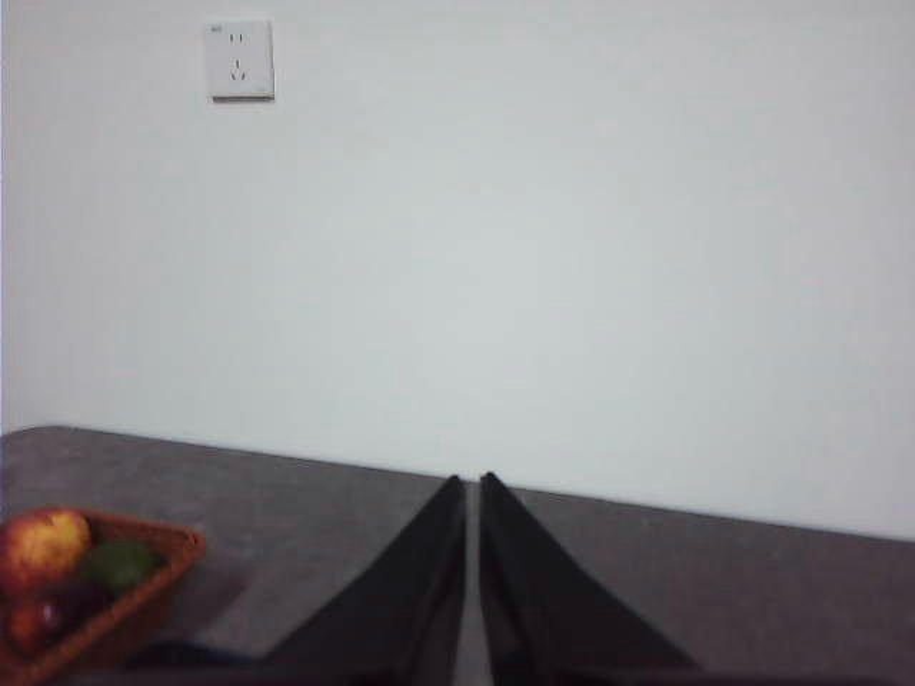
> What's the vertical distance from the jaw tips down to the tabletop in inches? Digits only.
12.2
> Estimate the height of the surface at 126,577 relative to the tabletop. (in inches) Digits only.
2.3
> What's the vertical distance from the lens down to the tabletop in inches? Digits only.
14.5
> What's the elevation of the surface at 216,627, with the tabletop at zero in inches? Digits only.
0.0
